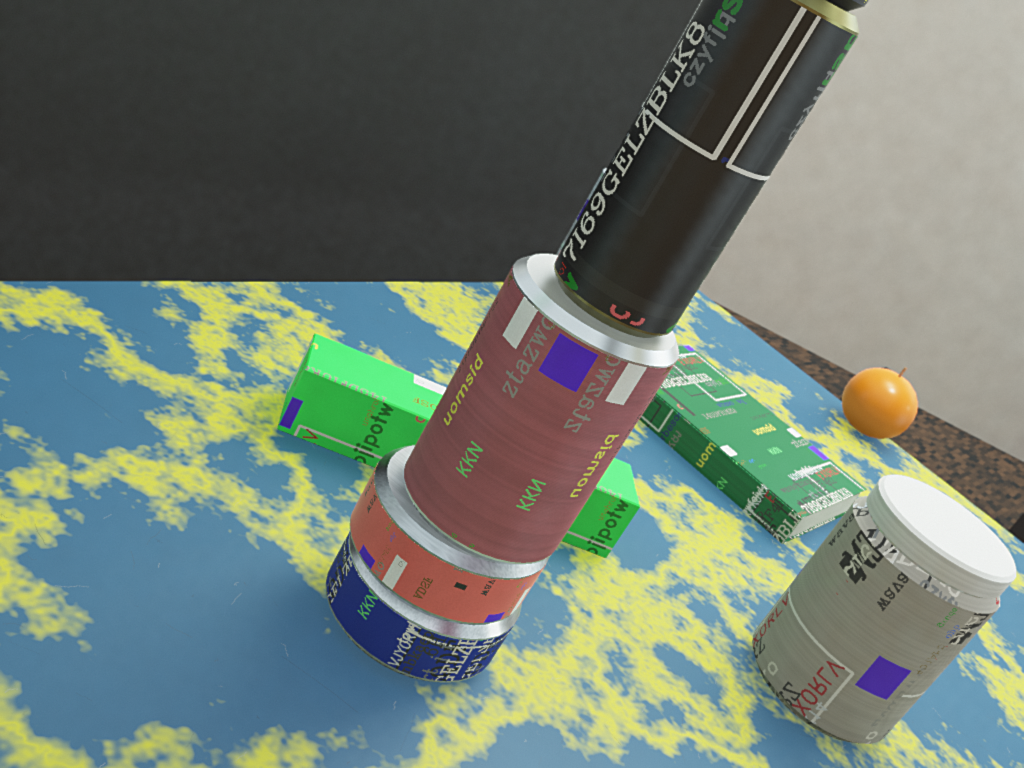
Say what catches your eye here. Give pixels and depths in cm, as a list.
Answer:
- can (531, 420): 43.0 cm
- jar (881, 609): 57.1 cm

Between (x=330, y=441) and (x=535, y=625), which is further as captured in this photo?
(x=330, y=441)

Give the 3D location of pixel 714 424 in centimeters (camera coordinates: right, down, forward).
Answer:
(14.7, 2.9, 83.0)

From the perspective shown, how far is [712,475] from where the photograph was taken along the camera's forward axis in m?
0.803

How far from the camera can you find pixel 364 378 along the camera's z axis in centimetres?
60.4

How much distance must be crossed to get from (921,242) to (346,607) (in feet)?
12.957

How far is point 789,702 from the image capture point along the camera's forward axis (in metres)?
0.604

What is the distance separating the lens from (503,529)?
451 millimetres

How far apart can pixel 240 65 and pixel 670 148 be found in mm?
498

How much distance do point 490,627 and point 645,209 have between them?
7.68 inches

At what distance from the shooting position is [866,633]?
0.577m

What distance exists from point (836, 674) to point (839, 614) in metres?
0.032

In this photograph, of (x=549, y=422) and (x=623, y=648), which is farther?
(x=623, y=648)

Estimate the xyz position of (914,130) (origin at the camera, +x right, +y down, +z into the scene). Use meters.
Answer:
(1.379, -0.869, 3.912)

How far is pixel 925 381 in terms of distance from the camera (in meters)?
4.305

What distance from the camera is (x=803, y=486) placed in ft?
2.665

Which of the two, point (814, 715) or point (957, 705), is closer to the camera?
point (814, 715)

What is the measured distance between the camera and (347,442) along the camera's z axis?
606mm
